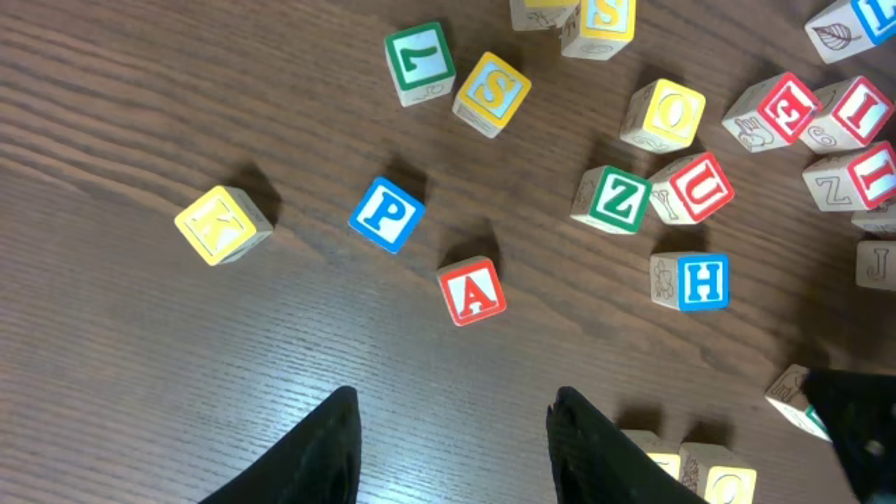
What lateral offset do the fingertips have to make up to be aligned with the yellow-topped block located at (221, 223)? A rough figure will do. Left 0.11 meters
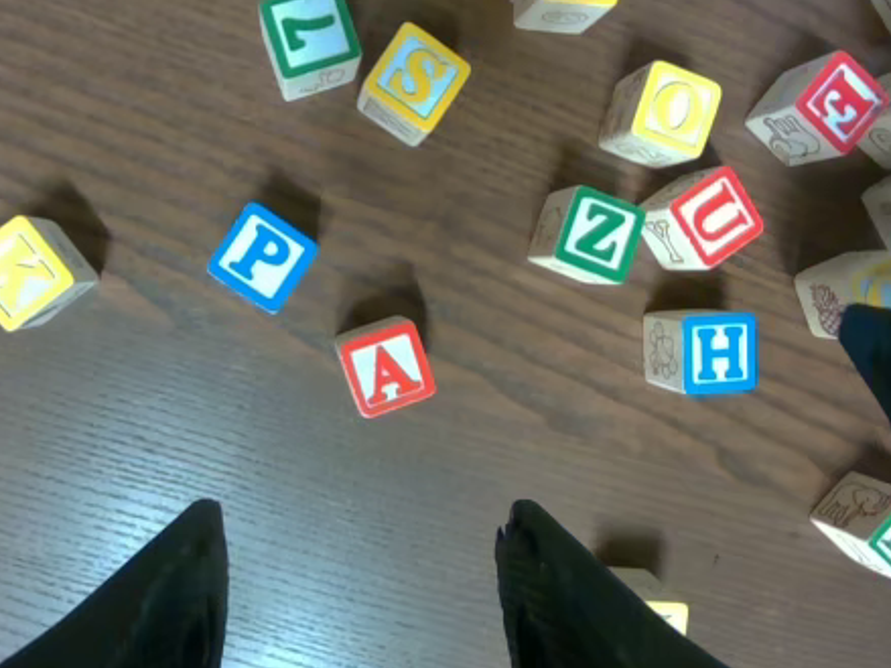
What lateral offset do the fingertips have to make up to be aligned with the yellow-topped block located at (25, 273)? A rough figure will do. Left 0.12 meters
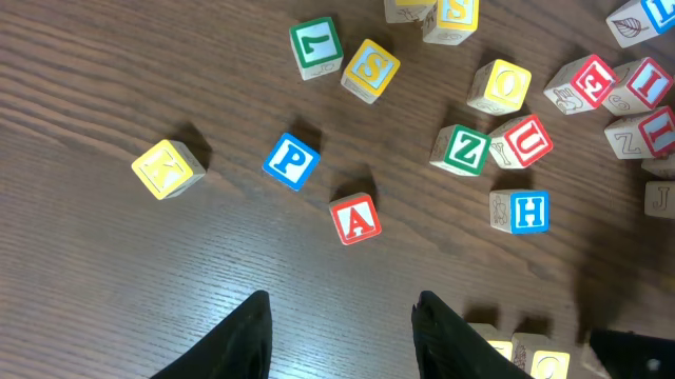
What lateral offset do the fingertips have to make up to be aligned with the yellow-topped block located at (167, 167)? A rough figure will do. Left 0.11 meters
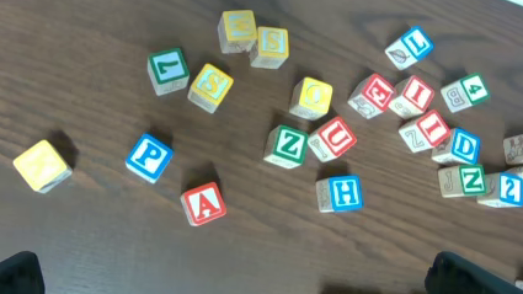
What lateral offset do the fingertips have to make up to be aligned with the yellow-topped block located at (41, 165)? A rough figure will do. Left 0.15 meters
